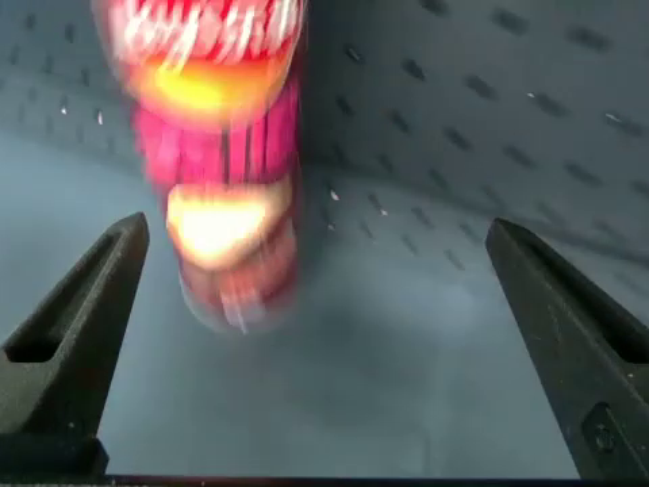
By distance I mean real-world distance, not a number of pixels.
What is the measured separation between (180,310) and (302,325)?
69 millimetres

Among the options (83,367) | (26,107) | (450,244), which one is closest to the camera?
(83,367)

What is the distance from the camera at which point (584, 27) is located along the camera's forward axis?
0.13 metres

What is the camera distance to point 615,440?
0.254 ft

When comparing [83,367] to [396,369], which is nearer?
[83,367]

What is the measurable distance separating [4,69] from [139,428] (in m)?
0.22

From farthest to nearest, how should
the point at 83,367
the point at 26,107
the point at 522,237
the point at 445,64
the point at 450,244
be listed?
the point at 26,107 → the point at 450,244 → the point at 445,64 → the point at 522,237 → the point at 83,367

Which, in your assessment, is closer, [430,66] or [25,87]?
[430,66]

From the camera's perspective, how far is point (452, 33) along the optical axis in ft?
0.47

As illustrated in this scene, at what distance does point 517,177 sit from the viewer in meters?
0.17

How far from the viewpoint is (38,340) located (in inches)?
2.97

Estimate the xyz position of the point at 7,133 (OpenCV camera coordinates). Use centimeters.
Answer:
(-22.7, -7.9, 29.6)

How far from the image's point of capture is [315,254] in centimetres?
25.7

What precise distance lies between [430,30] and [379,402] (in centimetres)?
16.7

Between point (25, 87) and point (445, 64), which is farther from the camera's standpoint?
point (25, 87)

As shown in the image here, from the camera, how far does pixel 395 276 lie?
0.792ft

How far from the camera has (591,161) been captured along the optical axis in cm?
15.7

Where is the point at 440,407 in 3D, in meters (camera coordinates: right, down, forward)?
(0.057, 0.081, 0.222)

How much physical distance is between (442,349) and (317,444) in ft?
0.27

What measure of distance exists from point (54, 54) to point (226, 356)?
18.2 cm

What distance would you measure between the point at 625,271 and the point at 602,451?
0.427 feet

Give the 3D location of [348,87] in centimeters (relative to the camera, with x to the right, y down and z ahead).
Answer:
(0.9, -6.0, 17.0)

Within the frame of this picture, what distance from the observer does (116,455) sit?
0.653 feet
